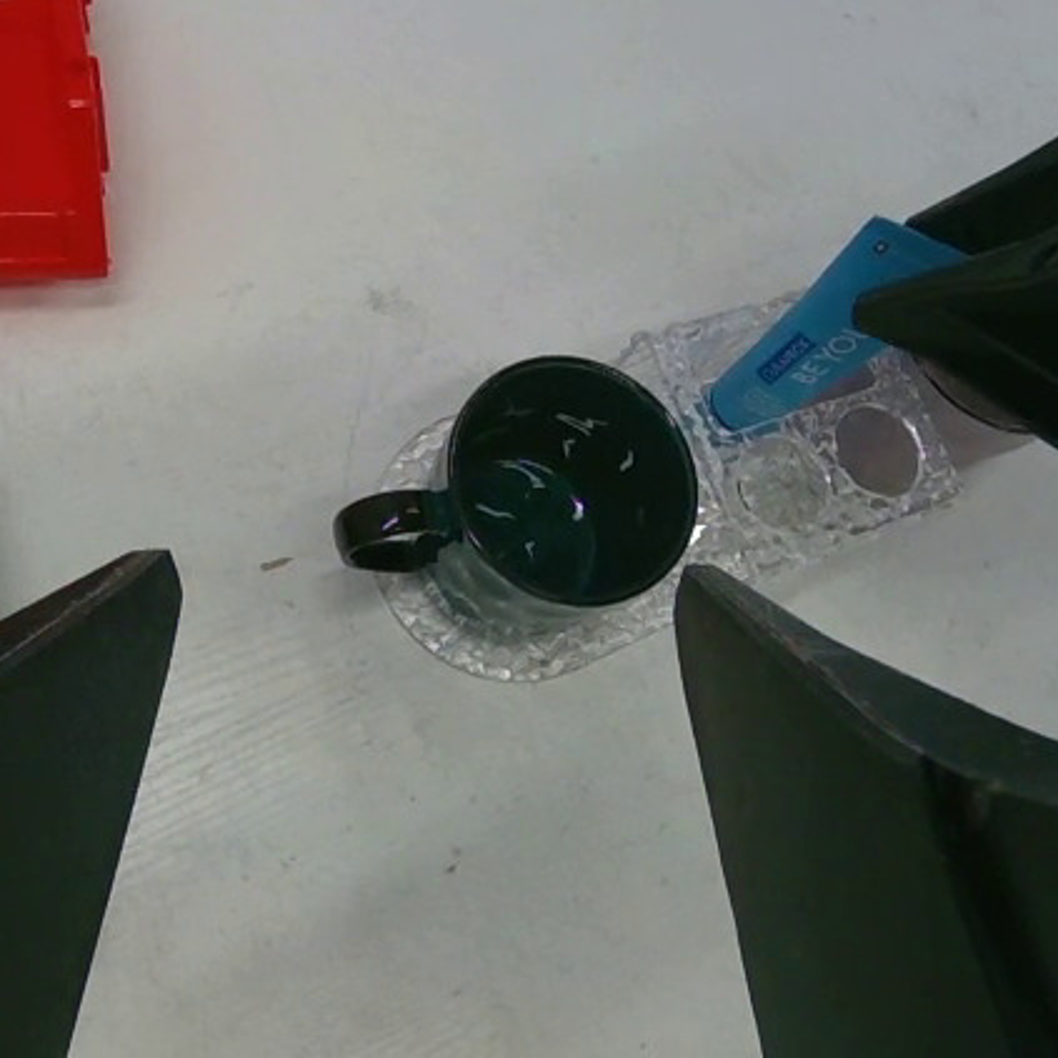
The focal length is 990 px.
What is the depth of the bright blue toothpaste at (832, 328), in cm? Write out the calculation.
Physical size ≈ 3.2 cm
Endpoints: (802, 299), (867, 362)
Size in the image = √((867 - 802)² + (362 - 299)²) = 91 px
Distance = focal length · physical size / size in the image = 990 · 3.2 / 91 = 34.8 cm
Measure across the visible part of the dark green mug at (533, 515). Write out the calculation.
Physical size ≈ 10.3 cm
Endpoints: (446, 594), (660, 402)
Size in the image = √((660 - 446)² + (594 - 402)²) = 288 px
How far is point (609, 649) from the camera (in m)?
0.402
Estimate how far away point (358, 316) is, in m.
0.433
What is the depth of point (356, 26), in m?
0.490
